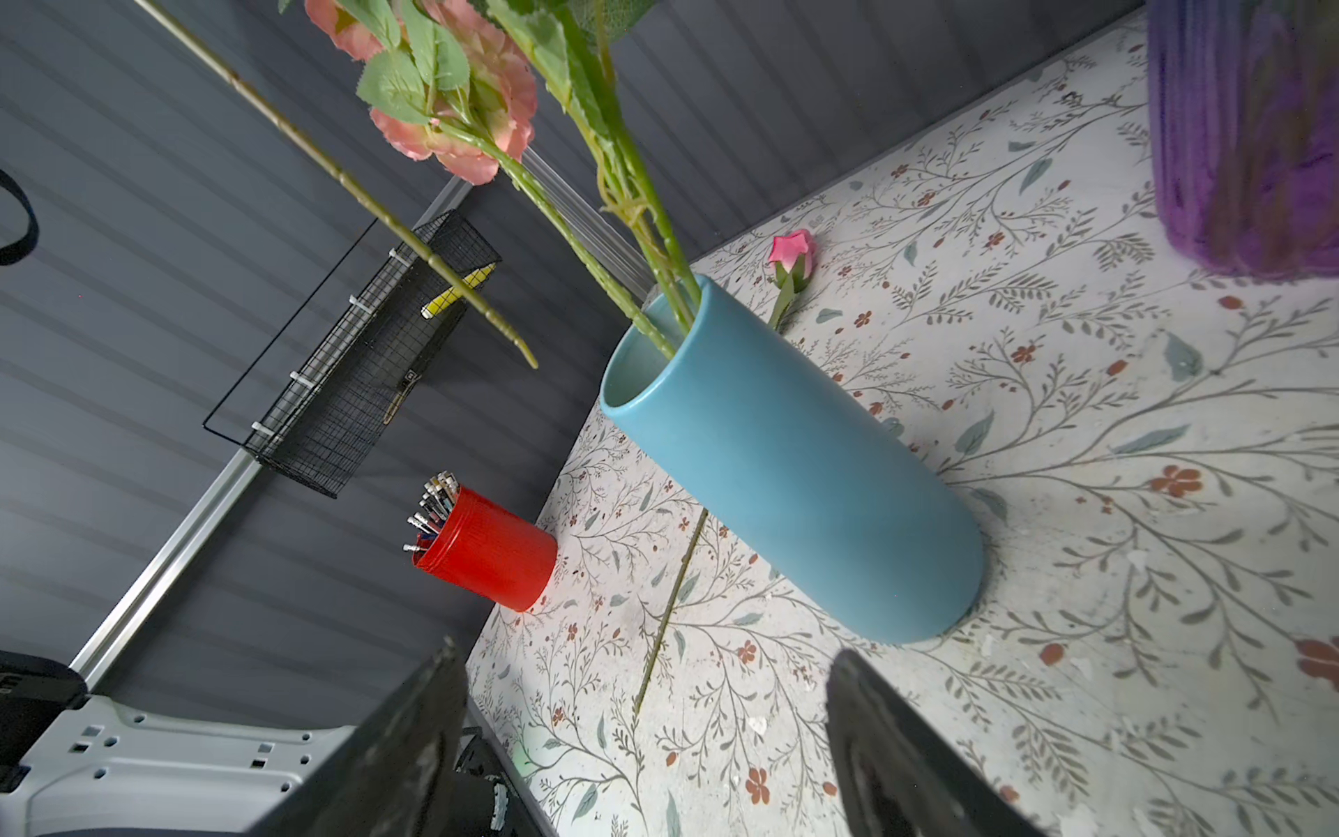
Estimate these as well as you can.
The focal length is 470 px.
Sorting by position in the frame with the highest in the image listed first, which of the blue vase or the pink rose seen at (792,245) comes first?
The pink rose.
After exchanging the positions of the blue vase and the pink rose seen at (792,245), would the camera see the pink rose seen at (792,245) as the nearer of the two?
Yes.
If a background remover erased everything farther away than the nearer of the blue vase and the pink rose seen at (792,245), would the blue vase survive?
Yes.
